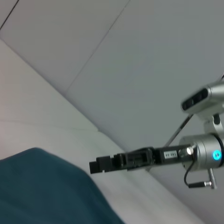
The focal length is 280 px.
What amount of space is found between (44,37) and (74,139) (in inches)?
20.63

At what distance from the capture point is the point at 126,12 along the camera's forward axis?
36.76 inches

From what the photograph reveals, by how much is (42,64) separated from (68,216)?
762 millimetres

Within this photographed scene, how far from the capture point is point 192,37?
2.751ft

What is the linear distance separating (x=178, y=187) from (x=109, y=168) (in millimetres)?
432

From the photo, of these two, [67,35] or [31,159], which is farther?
[67,35]

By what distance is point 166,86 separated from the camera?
857 mm

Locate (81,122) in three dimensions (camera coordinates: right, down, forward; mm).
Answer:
(-90, 33, 854)

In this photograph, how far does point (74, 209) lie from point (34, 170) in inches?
3.12

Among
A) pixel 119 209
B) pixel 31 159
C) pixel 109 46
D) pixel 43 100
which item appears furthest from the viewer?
pixel 109 46

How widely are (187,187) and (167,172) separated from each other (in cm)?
6.7

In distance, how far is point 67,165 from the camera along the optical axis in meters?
0.465

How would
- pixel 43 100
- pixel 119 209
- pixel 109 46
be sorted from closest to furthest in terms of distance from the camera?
pixel 119 209 → pixel 43 100 → pixel 109 46

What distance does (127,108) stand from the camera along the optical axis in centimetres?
90.1

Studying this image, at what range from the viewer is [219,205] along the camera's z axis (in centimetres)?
77.0

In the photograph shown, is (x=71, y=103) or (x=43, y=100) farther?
(x=71, y=103)

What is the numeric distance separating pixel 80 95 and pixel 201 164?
1.940 feet

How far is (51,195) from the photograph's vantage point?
15.63 inches

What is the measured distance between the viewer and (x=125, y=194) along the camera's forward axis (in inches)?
23.30

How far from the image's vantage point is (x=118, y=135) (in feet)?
2.962

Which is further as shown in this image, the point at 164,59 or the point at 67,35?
the point at 67,35

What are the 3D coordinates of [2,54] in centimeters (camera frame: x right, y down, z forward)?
(-35.7, -18.9, 95.3)

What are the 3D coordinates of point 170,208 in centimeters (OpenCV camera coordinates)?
(14.3, 23.6, 69.2)
